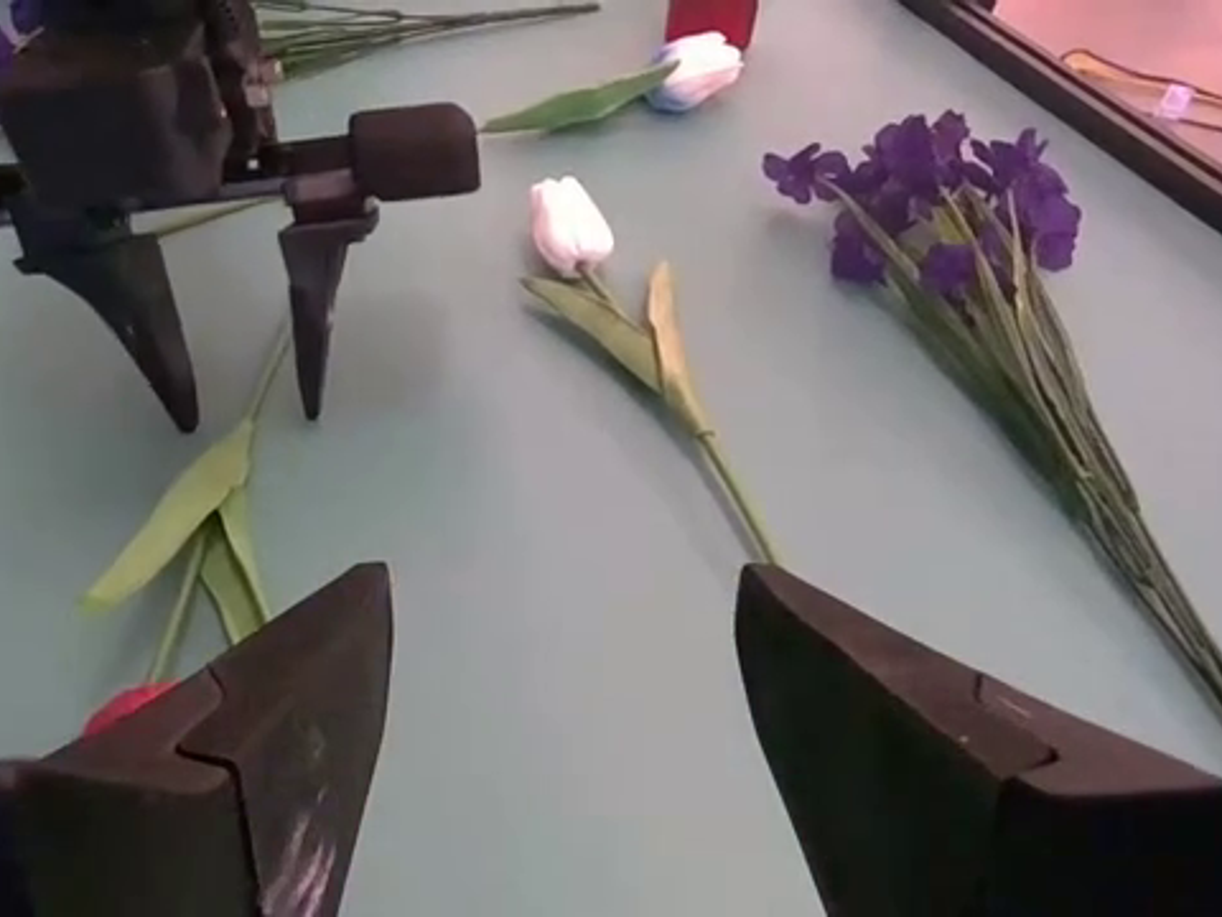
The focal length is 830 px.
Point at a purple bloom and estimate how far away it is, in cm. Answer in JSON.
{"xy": [805, 166], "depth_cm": 36.2}
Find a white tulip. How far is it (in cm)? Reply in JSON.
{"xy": [574, 240], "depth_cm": 33.9}
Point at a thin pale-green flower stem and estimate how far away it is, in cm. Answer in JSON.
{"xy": [166, 650], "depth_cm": 25.5}
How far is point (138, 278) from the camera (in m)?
0.268
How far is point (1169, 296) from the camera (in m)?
0.346
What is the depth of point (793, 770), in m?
0.090
